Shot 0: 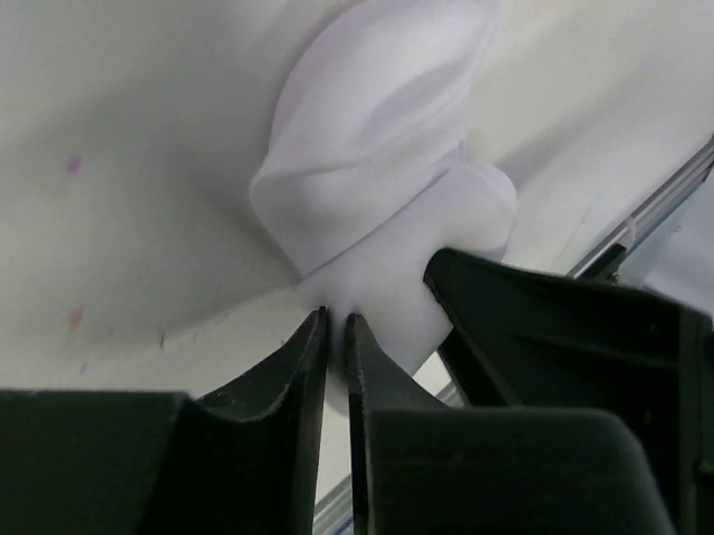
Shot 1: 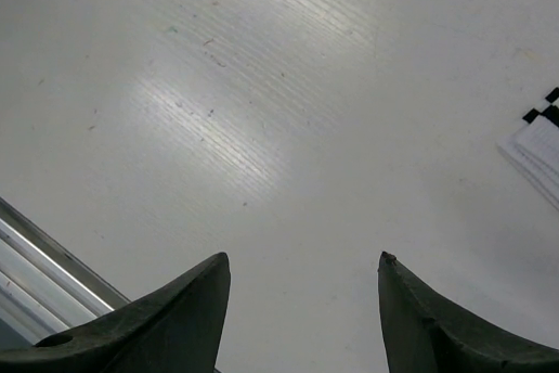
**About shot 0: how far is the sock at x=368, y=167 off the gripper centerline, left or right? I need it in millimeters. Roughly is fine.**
Probably 10 mm to the right.

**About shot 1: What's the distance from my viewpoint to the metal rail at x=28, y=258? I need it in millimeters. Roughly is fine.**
The depth is 387 mm.

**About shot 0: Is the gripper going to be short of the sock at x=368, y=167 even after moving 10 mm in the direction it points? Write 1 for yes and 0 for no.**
1

